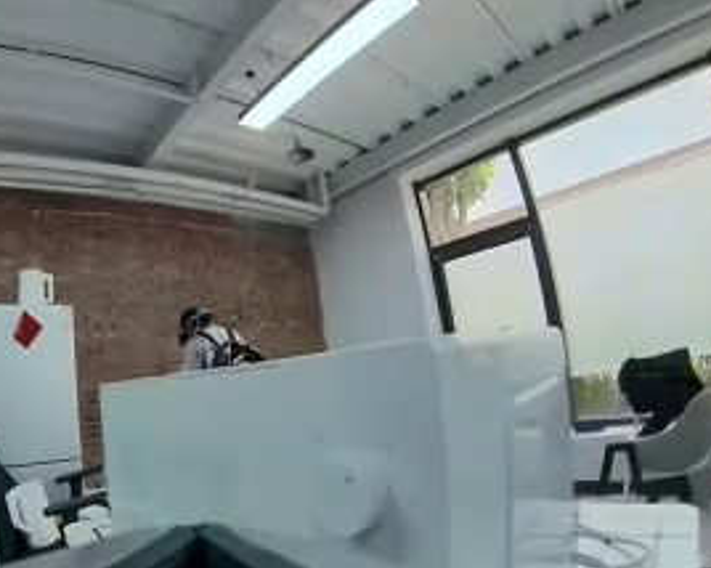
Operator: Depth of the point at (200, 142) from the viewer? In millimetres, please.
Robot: 2845 mm
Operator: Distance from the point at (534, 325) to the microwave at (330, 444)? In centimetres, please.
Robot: 318.1 cm
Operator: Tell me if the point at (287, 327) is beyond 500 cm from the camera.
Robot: no
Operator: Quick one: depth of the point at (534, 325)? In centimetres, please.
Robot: 307.7 cm
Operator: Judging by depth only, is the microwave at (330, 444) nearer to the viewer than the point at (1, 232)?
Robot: yes
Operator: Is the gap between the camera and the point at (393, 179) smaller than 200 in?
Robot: yes
